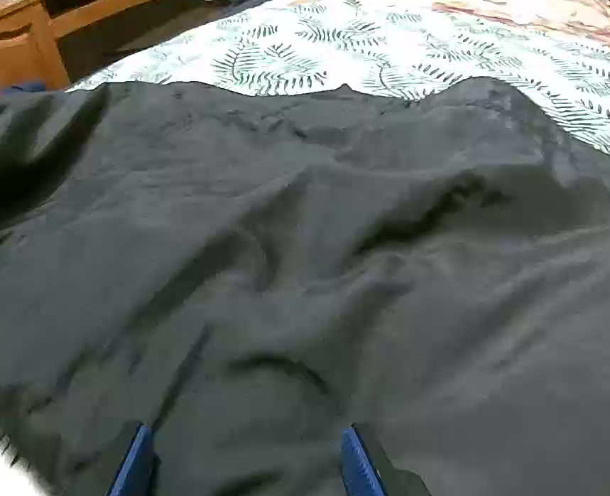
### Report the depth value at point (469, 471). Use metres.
0.111 metres

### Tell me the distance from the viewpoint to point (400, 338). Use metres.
0.146 metres

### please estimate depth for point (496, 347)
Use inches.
5.6 inches

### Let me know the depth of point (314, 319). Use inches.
5.8 inches

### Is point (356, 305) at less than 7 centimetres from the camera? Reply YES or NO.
NO

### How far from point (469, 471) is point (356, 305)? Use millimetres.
67 millimetres

